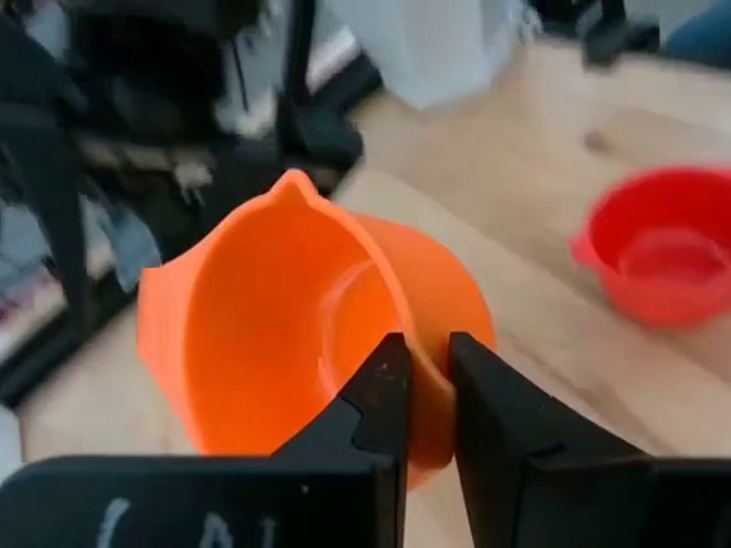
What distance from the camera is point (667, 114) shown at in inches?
12.62

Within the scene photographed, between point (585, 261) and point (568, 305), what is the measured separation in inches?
1.80

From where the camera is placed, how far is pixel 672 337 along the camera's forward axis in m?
0.237

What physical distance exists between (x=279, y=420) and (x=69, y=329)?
1.457 ft

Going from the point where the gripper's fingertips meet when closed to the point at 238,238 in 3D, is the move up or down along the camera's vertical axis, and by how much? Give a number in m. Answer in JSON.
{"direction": "up", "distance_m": 0.030}

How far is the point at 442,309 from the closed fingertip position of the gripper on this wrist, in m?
0.013

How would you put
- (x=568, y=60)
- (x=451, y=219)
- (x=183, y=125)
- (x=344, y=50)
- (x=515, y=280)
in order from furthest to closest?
(x=344, y=50)
(x=568, y=60)
(x=451, y=219)
(x=515, y=280)
(x=183, y=125)

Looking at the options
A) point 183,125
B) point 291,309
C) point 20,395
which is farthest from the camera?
point 20,395

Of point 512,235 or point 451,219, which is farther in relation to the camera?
point 451,219

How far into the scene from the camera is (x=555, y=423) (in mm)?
65

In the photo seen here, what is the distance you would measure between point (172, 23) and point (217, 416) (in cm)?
13.7

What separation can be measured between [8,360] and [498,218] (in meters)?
0.509

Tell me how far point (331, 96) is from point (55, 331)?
0.372m

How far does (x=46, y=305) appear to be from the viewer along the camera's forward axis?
563mm

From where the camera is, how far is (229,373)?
14.4 centimetres

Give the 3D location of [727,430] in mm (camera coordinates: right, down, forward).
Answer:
(156, 67, 204)

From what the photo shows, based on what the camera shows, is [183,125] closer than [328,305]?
No

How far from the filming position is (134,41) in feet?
0.604

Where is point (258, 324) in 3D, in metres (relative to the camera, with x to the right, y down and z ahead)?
(-0.032, 0.015, 0.149)

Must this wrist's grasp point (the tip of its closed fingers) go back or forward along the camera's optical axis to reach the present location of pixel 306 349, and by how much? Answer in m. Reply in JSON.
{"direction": "forward", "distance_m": 0.047}

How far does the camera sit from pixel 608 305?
10.38 inches

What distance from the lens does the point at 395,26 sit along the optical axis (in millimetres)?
388

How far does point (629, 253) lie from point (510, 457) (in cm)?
23.9

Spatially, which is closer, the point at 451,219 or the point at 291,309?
the point at 291,309

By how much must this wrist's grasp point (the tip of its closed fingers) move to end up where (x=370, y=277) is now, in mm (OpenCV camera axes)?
(-12, -19, 41)

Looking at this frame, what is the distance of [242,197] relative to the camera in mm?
205

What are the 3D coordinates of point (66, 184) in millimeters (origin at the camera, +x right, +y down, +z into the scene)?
(-108, -32, 181)
